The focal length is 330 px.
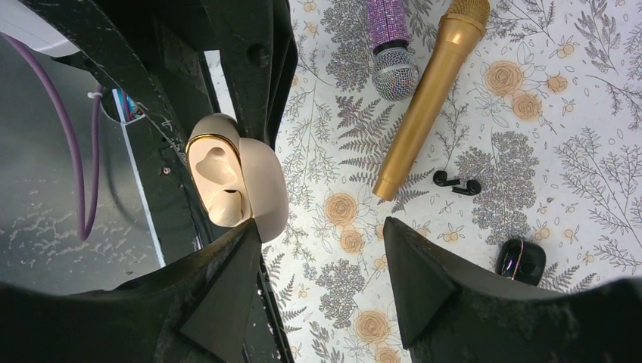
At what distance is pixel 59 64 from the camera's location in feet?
1.538

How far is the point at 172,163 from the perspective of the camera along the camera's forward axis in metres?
0.437

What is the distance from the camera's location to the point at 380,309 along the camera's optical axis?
0.392m

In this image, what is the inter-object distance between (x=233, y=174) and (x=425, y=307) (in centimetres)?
9.2

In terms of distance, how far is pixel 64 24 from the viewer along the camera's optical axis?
101 mm

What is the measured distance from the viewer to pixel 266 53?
11.9 cm

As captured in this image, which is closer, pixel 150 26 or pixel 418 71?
pixel 150 26

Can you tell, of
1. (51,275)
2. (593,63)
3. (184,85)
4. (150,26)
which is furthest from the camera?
(51,275)

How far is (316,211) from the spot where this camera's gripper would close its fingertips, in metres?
0.257

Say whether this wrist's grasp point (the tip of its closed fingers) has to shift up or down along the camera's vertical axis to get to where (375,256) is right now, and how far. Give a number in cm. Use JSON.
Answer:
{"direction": "down", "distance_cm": 6.8}

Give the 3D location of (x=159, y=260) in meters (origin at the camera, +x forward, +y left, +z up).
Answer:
(0.443, 0.224, -0.103)

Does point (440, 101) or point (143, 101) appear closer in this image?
point (143, 101)

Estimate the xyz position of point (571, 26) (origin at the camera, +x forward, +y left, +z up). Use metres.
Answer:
(0.353, -0.270, 0.174)

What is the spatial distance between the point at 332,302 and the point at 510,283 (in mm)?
351

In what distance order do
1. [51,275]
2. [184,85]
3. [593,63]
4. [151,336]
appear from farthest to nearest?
1. [51,275]
2. [593,63]
3. [184,85]
4. [151,336]

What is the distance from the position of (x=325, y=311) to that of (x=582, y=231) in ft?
0.996

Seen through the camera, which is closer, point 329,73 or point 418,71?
point 418,71

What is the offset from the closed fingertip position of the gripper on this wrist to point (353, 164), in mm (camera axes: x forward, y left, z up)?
(248, -36, 43)

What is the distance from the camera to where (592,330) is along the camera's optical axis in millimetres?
38

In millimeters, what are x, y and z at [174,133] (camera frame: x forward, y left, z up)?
(143, 66, 23)

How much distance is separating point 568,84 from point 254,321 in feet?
1.517

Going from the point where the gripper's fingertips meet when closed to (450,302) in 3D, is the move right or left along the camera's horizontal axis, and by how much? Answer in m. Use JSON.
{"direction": "right", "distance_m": 0.028}

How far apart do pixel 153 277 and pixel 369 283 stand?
341 millimetres

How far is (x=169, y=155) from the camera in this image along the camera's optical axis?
43.8cm

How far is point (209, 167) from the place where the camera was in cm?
13.8

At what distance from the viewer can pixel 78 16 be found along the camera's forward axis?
0.099 m

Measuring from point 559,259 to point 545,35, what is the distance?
247 millimetres
